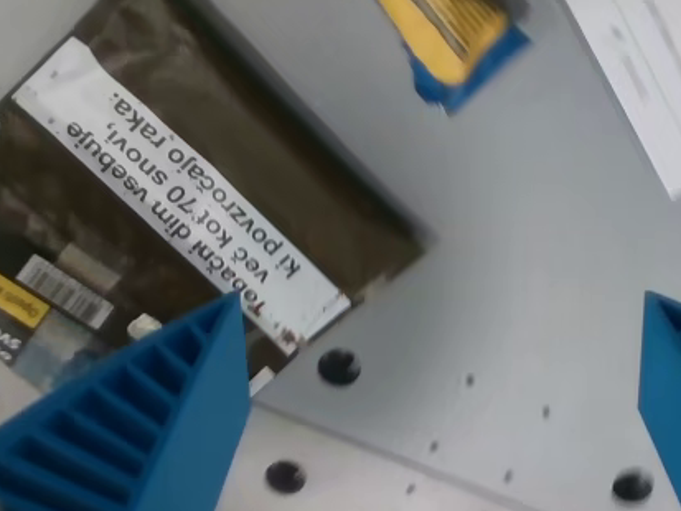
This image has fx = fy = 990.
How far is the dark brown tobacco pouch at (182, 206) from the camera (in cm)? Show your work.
True size ≈ 14.3 cm
Edge pixels: (41, 61), (310, 338)
Apparent size = √((310 - 41)² + (338 - 61)²) = 386 px
Distance from the camera = focal length · true size / apparent size = 990 · 14.3 / 386 = 36.7 cm
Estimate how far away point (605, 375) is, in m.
0.42
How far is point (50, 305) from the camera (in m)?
0.38
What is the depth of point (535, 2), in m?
0.35
